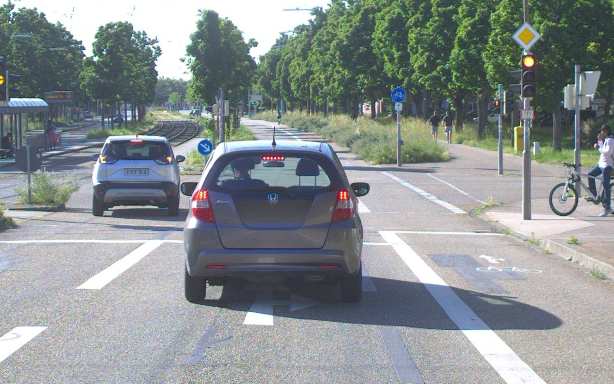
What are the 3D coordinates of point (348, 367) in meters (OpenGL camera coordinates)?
(0.28, -1.17, -10.28)

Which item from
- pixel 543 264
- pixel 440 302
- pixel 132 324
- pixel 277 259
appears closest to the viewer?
pixel 132 324

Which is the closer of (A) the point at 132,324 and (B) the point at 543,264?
(A) the point at 132,324

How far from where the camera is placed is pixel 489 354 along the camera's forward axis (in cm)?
1103

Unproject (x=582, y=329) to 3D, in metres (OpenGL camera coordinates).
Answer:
(2.28, -1.13, -12.64)

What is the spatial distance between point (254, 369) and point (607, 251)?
11.2 meters

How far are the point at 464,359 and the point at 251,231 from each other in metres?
3.37

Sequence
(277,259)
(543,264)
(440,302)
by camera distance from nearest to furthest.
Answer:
(277,259) < (440,302) < (543,264)

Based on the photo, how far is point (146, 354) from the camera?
1088 cm

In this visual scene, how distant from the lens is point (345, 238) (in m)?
13.7

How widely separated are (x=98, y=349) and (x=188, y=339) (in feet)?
2.75

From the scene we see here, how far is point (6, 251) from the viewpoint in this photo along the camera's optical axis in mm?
20681

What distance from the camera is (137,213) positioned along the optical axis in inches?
1211

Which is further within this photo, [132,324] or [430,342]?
[132,324]

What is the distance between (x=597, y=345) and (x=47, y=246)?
11.5m

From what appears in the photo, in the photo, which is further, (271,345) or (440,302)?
(440,302)

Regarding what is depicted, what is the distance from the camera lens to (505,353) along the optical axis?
1110cm

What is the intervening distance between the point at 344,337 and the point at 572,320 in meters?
2.41

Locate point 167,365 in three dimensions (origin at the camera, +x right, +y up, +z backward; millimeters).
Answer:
(-944, -1164, -10392)

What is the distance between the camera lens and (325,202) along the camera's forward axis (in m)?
13.8

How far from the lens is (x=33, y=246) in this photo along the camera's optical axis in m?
21.8

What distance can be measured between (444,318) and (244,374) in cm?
381

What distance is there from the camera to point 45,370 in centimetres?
1009
